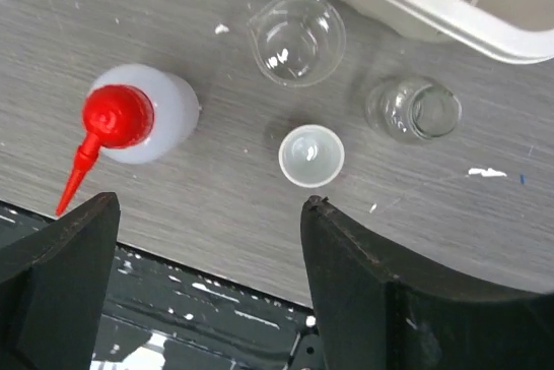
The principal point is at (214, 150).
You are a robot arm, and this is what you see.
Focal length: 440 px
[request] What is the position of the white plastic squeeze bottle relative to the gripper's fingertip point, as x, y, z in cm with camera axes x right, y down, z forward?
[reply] (-3.4, -3.9, 6.9)
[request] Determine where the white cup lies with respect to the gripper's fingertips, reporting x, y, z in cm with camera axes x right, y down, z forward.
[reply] (7.1, -1.5, 16.3)
